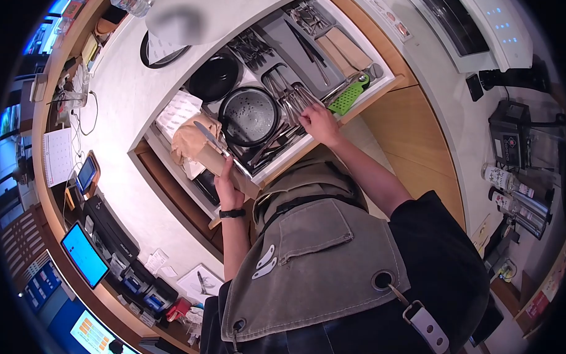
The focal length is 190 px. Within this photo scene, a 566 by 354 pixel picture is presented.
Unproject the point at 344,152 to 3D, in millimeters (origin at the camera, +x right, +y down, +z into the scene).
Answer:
(157, -64, 469)

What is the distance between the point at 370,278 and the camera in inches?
6.65

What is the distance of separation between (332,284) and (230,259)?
31.7 cm

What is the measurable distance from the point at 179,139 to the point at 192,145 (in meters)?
0.058

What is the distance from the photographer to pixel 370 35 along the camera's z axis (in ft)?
1.625

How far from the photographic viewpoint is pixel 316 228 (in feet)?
0.962

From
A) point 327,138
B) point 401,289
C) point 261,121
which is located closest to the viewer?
point 401,289

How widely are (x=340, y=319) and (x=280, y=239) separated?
0.629 feet

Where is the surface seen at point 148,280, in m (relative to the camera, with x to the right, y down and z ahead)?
(-0.604, 0.458, 0.594)

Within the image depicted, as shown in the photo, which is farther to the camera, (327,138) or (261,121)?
(261,121)

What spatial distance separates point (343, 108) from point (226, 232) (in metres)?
0.509

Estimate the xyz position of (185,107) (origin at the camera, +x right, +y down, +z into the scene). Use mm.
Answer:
(-367, -261, 616)

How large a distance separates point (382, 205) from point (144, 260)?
35.91 inches

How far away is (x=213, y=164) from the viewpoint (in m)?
0.475

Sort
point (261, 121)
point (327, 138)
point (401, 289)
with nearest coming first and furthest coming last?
point (401, 289) < point (327, 138) < point (261, 121)

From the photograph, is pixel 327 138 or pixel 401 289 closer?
pixel 401 289

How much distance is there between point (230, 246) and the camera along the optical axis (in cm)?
43.8

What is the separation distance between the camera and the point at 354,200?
1.353 feet

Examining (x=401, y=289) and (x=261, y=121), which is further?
(x=261, y=121)

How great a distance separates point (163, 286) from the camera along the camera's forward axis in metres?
0.625

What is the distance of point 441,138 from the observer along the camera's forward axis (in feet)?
1.734

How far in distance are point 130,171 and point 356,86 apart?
2.777 feet

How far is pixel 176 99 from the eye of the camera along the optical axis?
0.596 metres
